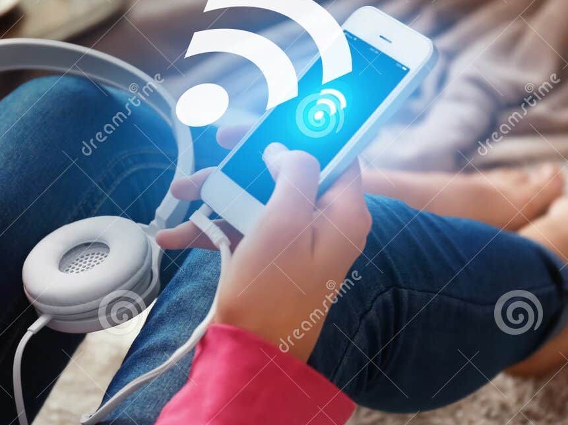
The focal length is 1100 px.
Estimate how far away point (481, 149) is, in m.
0.699
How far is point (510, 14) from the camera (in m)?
0.727
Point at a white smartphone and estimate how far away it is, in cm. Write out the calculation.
Pixel: (325, 114)
Edge pixels: (216, 209), (420, 34)
Span in pixels = √((420 - 216)² + (209 - 34)²) = 269 px
True span ≈ 12.4 cm
Depth = focal length · true span / span in pixels = 1100 · 12.4 / 269 = 50.7 cm
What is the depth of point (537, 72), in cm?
70.7
